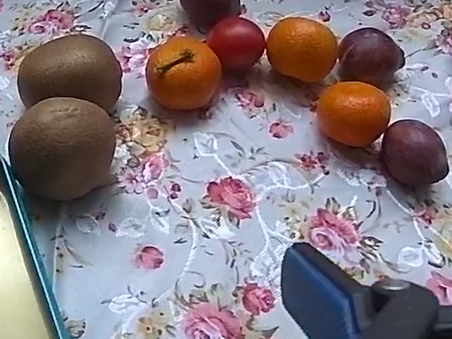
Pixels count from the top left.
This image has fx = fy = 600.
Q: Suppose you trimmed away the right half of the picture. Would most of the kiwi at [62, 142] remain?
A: yes
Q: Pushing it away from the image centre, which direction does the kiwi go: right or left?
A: left
